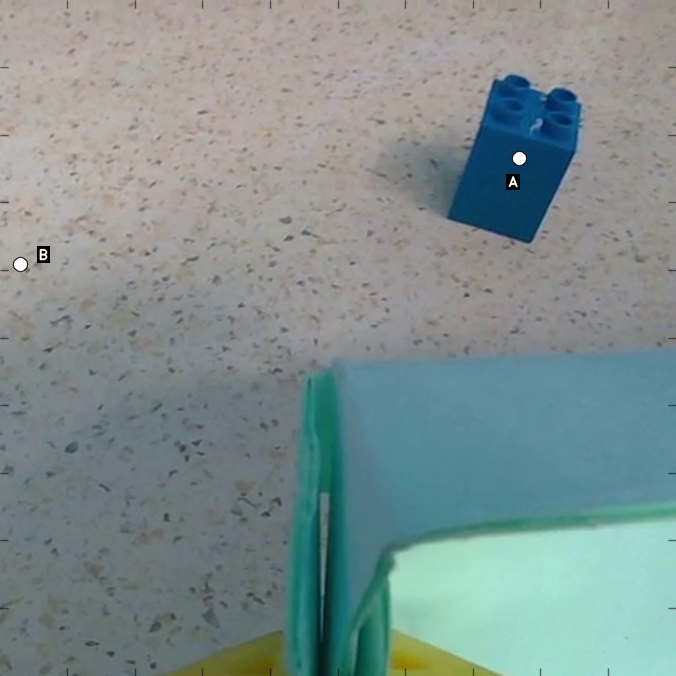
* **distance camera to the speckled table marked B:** 20.6 cm
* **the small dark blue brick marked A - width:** 3.1 cm
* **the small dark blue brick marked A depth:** 22.1 cm
